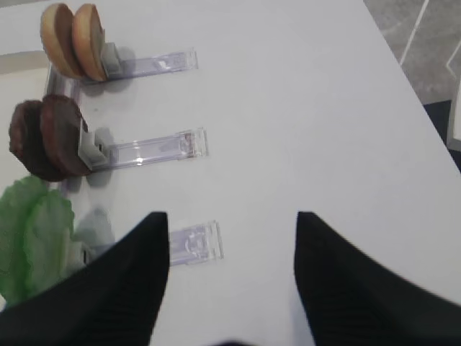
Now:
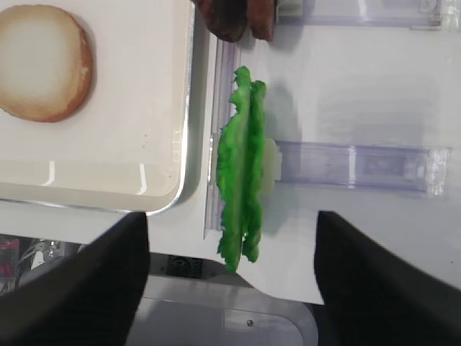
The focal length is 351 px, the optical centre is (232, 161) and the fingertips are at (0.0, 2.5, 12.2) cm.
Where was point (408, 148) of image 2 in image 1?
[189, 229]
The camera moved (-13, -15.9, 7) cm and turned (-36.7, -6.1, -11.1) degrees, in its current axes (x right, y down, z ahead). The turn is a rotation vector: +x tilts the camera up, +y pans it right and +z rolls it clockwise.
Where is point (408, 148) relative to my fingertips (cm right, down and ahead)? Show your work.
Match in image 1: (189, 229)
Lens distortion: small
Without the rotation = (189, 229) rotated by (36.7, 6.1, 11.1) degrees = (236, -14)
Shift in x = 236 - 408 = -172 px
Pixels from centre = 236 - 232 = 4 px
Depth = (focal length * move right - pixels from centre * move ahead) / shift = (351 * (-13) - 4 * 7) / (-172) = (-4563 - 28) / (-172) = -4591 / (-172) = 26.7 cm
Right of the camera = (x - centre x) * depth / focal length = (408 - 232) * 26.7 / 351 = 13.4 cm
Down from the camera = (y - centre y) * depth / focal length = (148 - 161) * 26.7 / 351 = -1.0 cm
From the fingertips = (right, down, depth) - fingertips = (13.4, -1.0, 26.7) - (0.0, 2.5, 12.2) = (13.4, -3.5, 14.5) cm
Between the fingers? no
